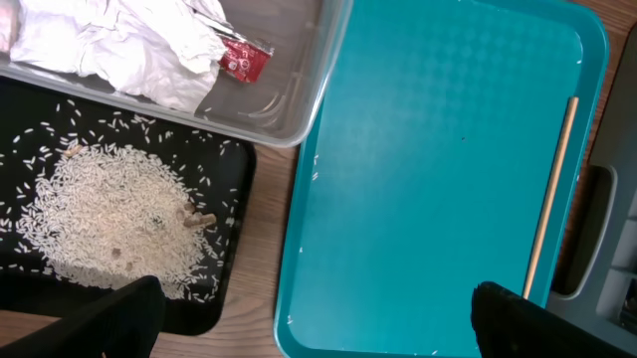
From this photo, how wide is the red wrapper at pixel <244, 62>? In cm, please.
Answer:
about 3.2cm
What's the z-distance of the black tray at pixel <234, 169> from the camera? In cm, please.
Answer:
about 31.1cm
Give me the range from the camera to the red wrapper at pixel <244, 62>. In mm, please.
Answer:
about 264mm
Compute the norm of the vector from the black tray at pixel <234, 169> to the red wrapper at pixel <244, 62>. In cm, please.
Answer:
about 10.0cm
